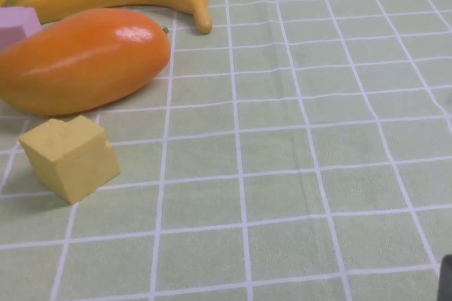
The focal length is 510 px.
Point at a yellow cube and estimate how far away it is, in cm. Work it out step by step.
Pixel: (69, 151)
Edge pixels: (51, 119), (92, 192)
Size in the image = √((92 − 51)² + (192 − 119)²) = 84 px
Physical size ≈ 4.8 cm
Depth = focal length × physical size / size in the image = 510 × 4.8 / 84 = 29.1 cm
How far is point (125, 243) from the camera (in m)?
0.272
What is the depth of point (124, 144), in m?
0.332
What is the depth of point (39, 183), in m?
0.307
